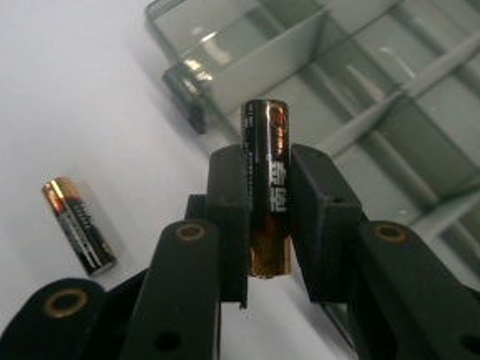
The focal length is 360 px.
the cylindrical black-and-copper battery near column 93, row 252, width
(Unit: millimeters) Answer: 12 mm.
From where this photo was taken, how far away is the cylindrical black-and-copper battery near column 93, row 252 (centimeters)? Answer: 16.0 cm.
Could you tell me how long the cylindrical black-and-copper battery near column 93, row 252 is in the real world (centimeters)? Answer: 5.0 cm.
